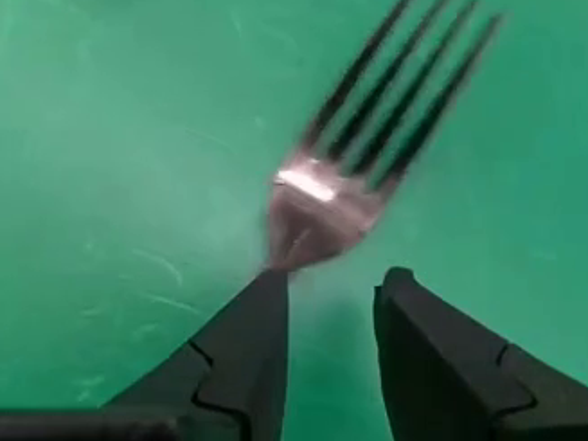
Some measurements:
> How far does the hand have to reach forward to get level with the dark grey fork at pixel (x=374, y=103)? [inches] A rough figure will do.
2in.
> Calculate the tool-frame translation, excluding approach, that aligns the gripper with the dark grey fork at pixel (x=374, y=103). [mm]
Right by 13mm; up by 26mm.
